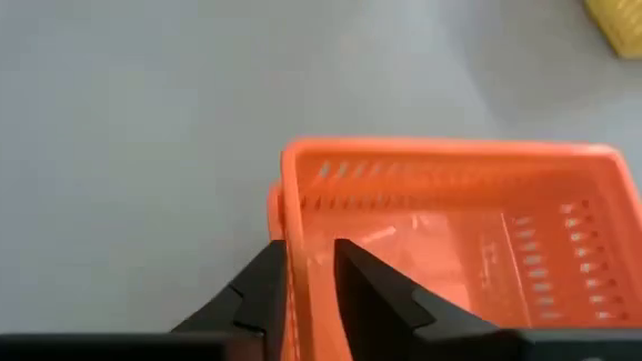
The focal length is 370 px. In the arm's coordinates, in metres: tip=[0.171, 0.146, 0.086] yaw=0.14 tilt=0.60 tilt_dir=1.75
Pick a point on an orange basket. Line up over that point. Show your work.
Orange basket: at (453, 250)
Going straight down, the gripper lands at: (310, 270)
Gap right in the image: about 0.073 m
Gap up in the image: about 0.010 m
Image right, in the arm's axes = (cos(yaw), sin(yaw)) = (cos(0.14), sin(0.14)) = (0.990, 0.140)
Image up, in the arm's axes = (-sin(yaw), cos(yaw)) = (-0.140, 0.990)
Move = gap right * image right + gap up * image up = 0.073 * (0.990, 0.140) + 0.010 * (-0.140, 0.990) = (0.071, 0.020) m
Goal = tip + move = (0.171, 0.146) + (0.071, 0.020) = (0.242, 0.166) m
Length of the move = sqrt(0.071^2 + 0.020^2) = 0.074 m
Already lined up (within 0.02 m)? 0.074 >= 0.02, so no
